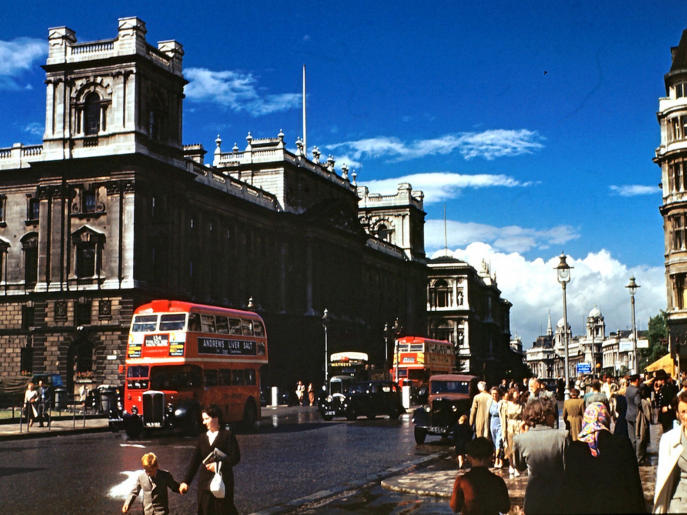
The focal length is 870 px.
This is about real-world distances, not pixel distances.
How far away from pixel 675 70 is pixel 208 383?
19.6 m

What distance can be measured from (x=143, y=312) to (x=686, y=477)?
23155 mm

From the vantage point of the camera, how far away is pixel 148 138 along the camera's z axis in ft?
152

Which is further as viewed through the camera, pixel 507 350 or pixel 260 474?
pixel 507 350

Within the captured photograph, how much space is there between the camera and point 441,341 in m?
63.2

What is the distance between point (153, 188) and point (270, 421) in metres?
17.1

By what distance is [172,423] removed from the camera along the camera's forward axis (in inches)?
1092

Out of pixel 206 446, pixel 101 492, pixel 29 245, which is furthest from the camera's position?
pixel 29 245

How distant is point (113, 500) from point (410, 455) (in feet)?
31.7

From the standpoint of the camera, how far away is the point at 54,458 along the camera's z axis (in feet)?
66.7

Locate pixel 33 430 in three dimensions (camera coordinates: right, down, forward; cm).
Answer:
(-1048, 583, 2943)

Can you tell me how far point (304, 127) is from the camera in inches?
1217

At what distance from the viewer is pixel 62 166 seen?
44.4 meters

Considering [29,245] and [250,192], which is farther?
[250,192]

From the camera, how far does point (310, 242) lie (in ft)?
239

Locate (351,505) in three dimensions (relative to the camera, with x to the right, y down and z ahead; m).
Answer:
(0.13, 3.90, 13.75)

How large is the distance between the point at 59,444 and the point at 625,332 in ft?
157

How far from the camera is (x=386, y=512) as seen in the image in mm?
12818

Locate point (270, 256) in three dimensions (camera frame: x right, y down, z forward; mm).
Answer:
(-5671, -61, 67830)

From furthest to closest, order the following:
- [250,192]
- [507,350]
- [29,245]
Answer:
[507,350] > [250,192] > [29,245]

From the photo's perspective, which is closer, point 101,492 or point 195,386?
point 101,492

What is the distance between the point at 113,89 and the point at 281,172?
1133 inches

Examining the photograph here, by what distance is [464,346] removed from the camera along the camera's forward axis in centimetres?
7603
